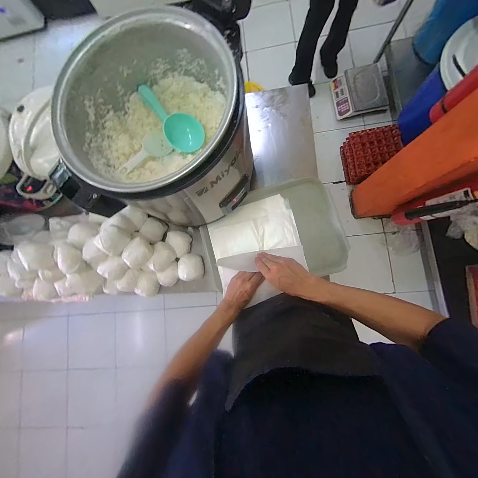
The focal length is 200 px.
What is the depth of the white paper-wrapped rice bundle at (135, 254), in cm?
56.7
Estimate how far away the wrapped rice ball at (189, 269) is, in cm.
61.5
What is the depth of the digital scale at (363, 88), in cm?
143.8
